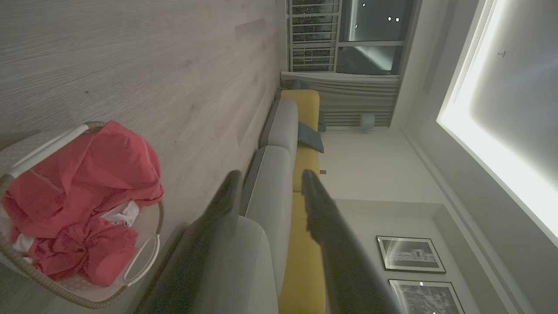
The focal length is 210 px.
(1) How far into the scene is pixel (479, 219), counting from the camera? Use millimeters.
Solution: 2697 millimeters.
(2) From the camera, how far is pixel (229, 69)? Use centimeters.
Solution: About 136.6 centimeters.
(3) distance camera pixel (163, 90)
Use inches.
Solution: About 28.9 inches.
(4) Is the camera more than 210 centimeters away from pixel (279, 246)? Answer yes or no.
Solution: No.
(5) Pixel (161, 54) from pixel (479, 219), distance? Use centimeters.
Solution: Around 386.4 centimeters.
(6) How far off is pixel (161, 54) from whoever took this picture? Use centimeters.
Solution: Close to 71.6 centimeters.
